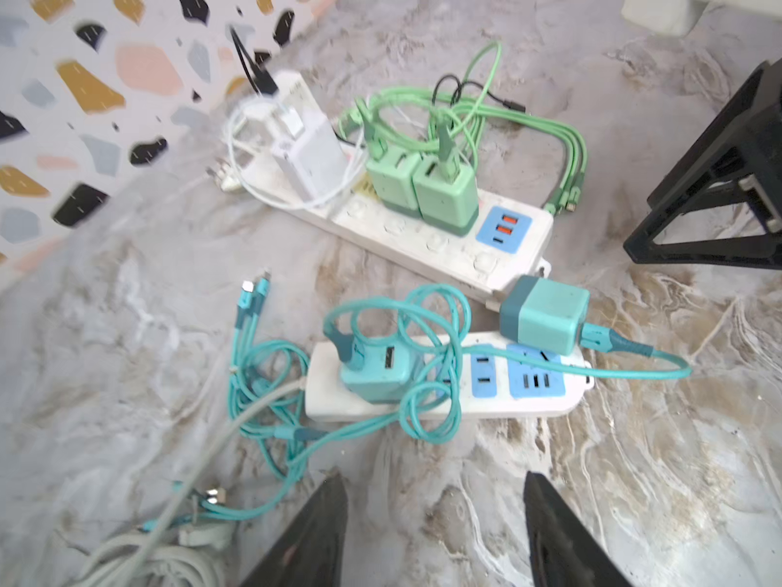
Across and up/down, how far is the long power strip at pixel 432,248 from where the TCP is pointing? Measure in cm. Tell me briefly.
Move 0 cm left and 1 cm up.

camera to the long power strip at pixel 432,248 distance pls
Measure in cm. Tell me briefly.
The long power strip at pixel 432,248 sits about 25 cm away.

